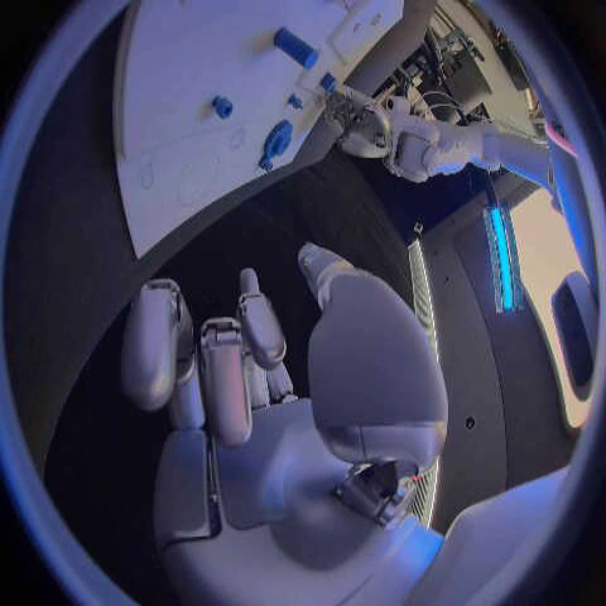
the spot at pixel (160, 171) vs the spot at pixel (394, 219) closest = the spot at pixel (160, 171)
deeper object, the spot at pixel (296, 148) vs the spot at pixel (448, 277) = the spot at pixel (448, 277)
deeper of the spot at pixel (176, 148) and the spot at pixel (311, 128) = the spot at pixel (311, 128)
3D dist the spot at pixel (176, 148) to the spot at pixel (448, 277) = 106in
